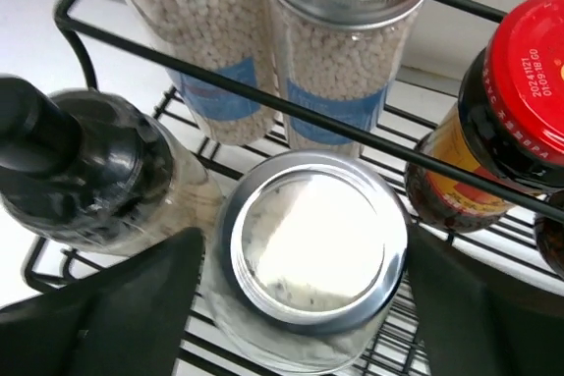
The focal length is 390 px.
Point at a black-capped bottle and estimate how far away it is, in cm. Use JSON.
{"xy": [79, 172], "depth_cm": 12.9}
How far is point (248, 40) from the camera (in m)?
0.17
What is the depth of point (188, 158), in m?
0.18
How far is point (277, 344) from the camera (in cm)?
13.0
